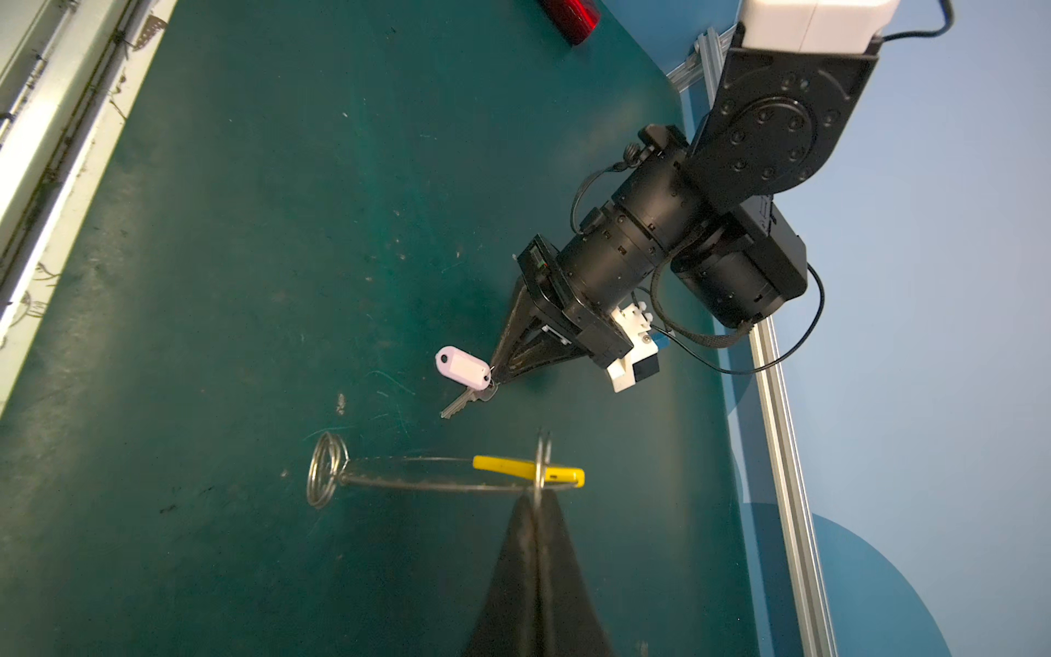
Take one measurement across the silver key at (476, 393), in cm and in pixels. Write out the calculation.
Physical size ~ 4.3 cm
Edge pixels: (444, 409), (497, 384)
Size in pixels = sqrt((497 - 444)**2 + (409 - 384)**2) = 59 px
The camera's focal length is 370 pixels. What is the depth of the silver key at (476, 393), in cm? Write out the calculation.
Depth = focal length * physical size / size in pixels = 370 * 4.3 / 59 = 27.0 cm
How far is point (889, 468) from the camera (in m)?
0.47
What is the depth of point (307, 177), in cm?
24.1
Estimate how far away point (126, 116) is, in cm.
18.9
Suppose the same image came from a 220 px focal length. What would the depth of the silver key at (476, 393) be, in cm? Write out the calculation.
Depth = focal length * physical size / size in pixels = 220 * 4.3 / 59 = 16.0 cm
